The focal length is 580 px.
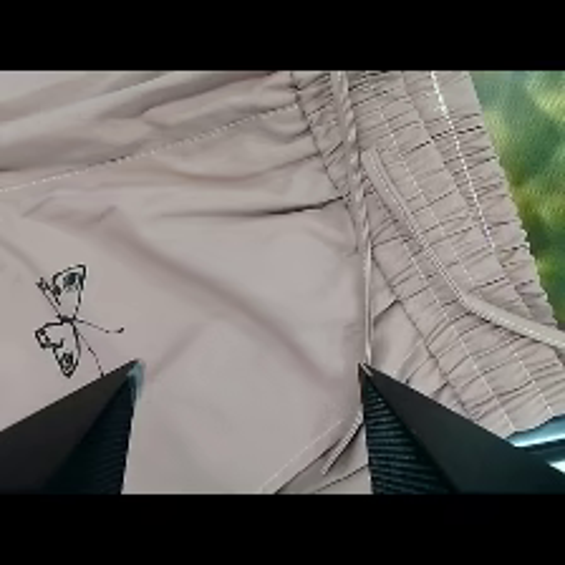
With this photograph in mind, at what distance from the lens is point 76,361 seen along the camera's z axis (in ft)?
1.237

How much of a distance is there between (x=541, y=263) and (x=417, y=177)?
0.076 metres

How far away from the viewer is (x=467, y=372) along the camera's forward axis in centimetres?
31.0

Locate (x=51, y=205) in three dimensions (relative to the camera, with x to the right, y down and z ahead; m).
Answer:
(-0.124, -0.069, 0.370)

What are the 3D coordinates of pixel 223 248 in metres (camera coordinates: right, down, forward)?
(-0.013, -0.039, 0.341)

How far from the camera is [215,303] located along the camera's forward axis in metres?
0.347

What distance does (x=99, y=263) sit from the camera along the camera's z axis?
36.5 centimetres

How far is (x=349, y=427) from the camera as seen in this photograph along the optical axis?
0.330 m

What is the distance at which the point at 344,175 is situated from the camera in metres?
0.317

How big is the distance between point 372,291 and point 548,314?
8.9 centimetres

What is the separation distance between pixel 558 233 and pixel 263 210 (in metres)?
0.154

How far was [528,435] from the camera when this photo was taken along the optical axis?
1.006ft

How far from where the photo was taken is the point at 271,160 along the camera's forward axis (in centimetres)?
32.8

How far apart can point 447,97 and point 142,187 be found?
0.585 ft

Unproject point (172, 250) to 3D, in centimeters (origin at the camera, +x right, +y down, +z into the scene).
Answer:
(-4.4, -3.8, 35.0)

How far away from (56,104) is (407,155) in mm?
210

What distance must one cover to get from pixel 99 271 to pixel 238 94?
13.7 cm

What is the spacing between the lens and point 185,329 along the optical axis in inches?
13.93
